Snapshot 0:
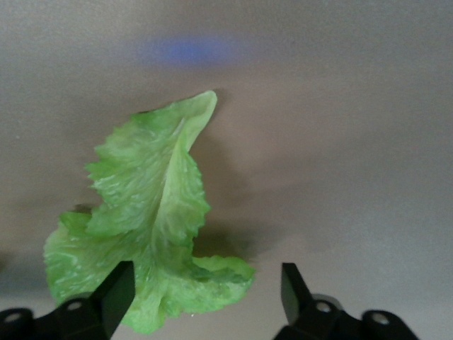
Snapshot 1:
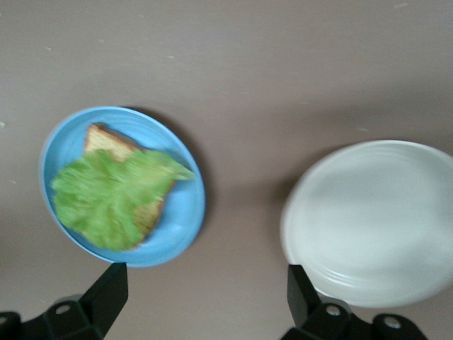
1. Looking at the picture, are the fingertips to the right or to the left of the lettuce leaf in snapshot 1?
right
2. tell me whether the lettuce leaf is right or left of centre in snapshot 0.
left
